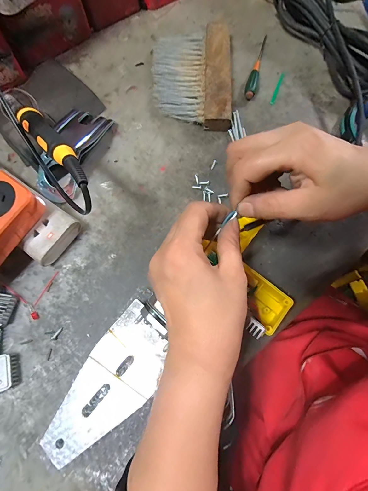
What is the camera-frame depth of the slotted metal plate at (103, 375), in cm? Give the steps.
Edge pixels: (165, 319), (47, 457)
Real size across the view ≈ 16.9 cm
Size in pixels = √((165 - 47)² + (457 - 319)²) = 182 px
Focal length ≈ 250 px
Depth = focal length · real size / size in pixels = 250 · 16.9 / 182 = 23.2 cm
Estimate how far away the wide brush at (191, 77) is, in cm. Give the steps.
Edge pixels: (211, 23), (211, 131)
Real size across the view ≈ 16.4 cm
Size in pixels = 131 - 23 = 108 px
Depth = focal length · real size / size in pixels = 250 · 16.4 / 108 = 38.0 cm
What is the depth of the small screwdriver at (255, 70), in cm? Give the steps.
Edge pixels: (266, 34), (247, 100)
Real size across the view ≈ 10.8 cm
Size in pixels = √((266 - 247)² + (100 - 34)²) = 69 px
Depth = focal length · real size / size in pixels = 250 · 10.8 / 69 = 39.1 cm
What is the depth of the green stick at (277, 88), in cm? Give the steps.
Edge pixels: (283, 72), (271, 105)
Real size across the view ≈ 5.3 cm
Size in pixels = √((283 - 271)² + (105 - 72)²) = 35 px
Depth = focal length · real size / size in pixels = 250 · 5.3 / 35 = 37.9 cm
